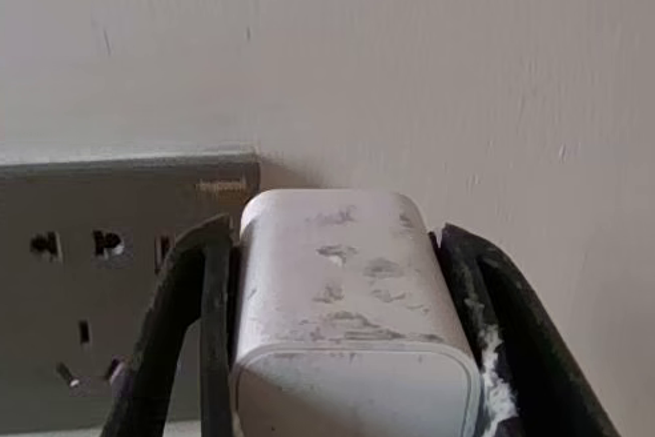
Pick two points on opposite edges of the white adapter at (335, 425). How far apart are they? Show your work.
Real size ≈ 2.6 cm
Endpoints: (237, 423), (472, 428)
Size in the image = sqrt((472 - 237)^2 + (428 - 423)^2) = 235 px
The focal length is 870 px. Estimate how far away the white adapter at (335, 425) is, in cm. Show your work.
Depth = focal length * real size / size in the image = 870 * 2.6 / 235 = 9.6 cm
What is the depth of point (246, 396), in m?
0.094
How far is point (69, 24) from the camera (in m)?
0.218
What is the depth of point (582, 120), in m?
0.247
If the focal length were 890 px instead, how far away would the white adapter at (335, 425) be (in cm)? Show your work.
Depth = focal length * real size / size in the image = 890 * 2.6 / 235 = 9.8 cm
